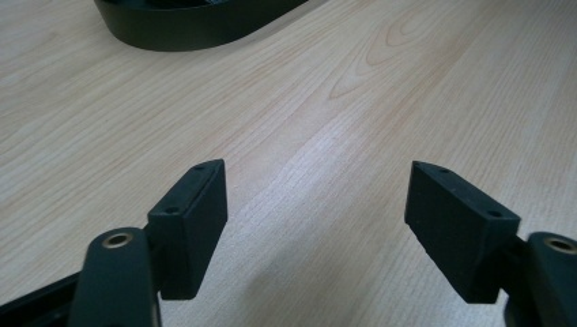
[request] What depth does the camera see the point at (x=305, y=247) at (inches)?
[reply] About 5.0 inches.
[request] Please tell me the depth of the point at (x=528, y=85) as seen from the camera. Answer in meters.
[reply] About 0.191 meters.
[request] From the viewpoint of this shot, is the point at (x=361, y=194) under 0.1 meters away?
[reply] No.
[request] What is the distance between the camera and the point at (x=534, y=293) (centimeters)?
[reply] About 5.4 centimeters.
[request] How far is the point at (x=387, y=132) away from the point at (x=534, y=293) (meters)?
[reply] About 0.121 meters.
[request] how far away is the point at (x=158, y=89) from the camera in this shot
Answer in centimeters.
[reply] About 19.4 centimeters.
